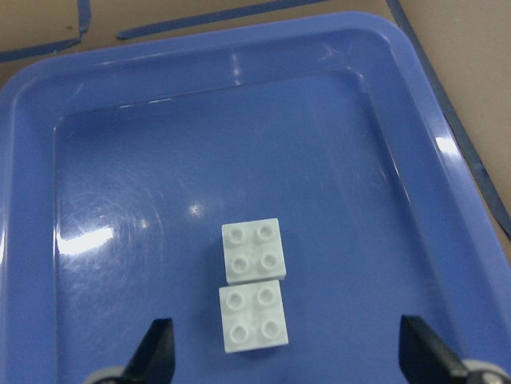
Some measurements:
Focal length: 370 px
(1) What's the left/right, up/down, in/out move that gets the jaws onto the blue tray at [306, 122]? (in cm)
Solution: You'd move 2.1 cm right, 9.4 cm up and 10.5 cm forward.
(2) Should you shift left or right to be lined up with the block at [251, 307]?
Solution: Confirmed: left.
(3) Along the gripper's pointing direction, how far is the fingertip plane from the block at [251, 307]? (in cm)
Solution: About 3.0 cm, forward only.
